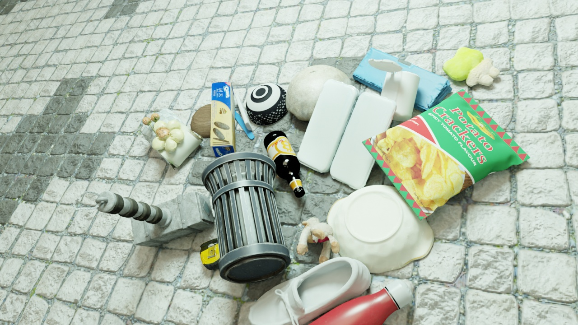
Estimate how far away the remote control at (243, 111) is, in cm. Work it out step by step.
Edges: (233, 91), (251, 131)
Real size across the view ≈ 11.7 cm
Size in the image = √((251 - 233)² + (131 - 91)²) = 44 px
Focal length ≈ 410 px
Distance = focal length × real size / size in the image = 410 × 11.7 / 44 = 109.0 cm
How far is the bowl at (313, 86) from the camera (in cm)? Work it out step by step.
Edges: (287, 110), (337, 68)
Real size across the view ≈ 16.0 cm
Size in the image = √((337 - 287)² + (110 - 68)²) = 65 px
Distance = focal length × real size / size in the image = 410 × 16.0 / 65 = 100.9 cm
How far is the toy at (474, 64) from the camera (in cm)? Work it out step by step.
Edges: (453, 56), (492, 83)
Real size across the view ≈ 10.7 cm
Size in the image = √((492 - 453)² + (83 - 56)²) = 47 px
Distance = focal length × real size / size in the image = 410 × 10.7 / 47 = 93.3 cm
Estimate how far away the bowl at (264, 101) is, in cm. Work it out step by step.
Edges: (266, 83), (266, 125)
Real size across the view ≈ 11.1 cm
Size in the image = 125 - 83 = 42 px
Distance = focal length × real size / size in the image = 410 × 11.1 / 42 = 108.4 cm
